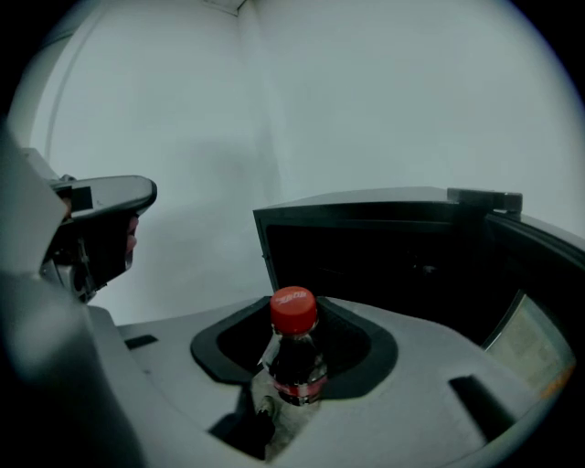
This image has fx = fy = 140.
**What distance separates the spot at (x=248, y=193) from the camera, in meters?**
About 0.646 m.

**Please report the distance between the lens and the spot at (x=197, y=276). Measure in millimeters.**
About 503 mm.

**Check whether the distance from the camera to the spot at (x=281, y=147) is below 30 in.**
Yes.

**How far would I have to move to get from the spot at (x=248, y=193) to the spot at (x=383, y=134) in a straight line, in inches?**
About 23.6 in.

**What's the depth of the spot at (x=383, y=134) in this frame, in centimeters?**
About 32.8 cm.

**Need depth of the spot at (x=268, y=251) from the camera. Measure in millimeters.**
About 306 mm.

